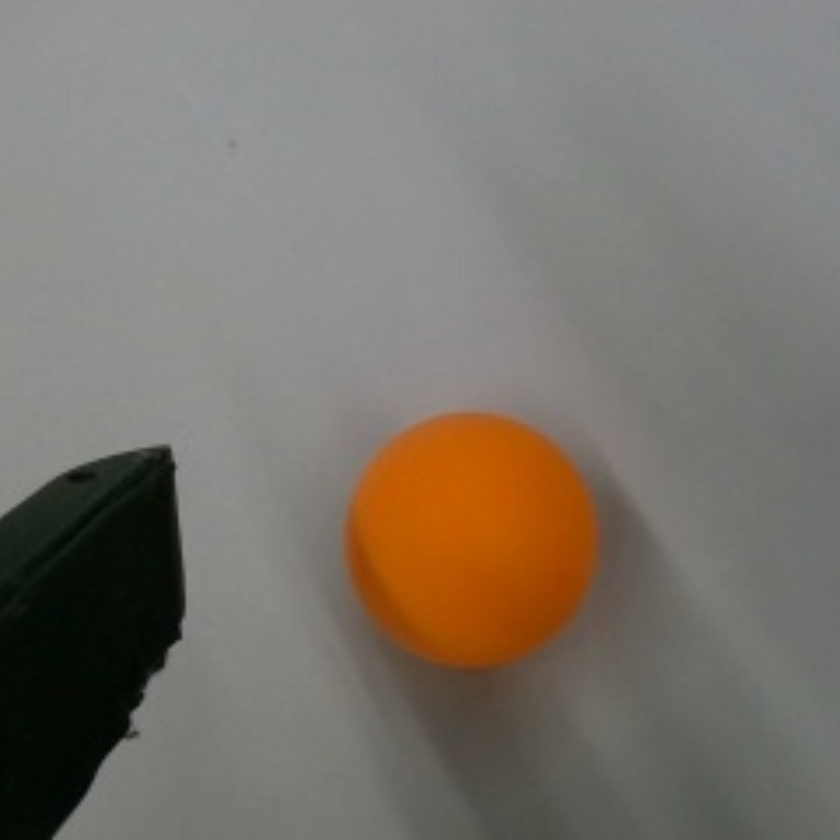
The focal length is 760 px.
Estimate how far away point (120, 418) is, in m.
0.150
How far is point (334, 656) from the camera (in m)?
0.135
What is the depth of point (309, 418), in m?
0.148
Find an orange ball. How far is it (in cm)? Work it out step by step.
Pixel: (474, 540)
Opposite edges: (470, 414), (470, 670)
Span in the image = 670 - 414 = 256 px
Real span ~ 3.9 cm
Distance from the camera = focal length * real span / span in the image = 760 * 3.9 / 256 = 11.6 cm
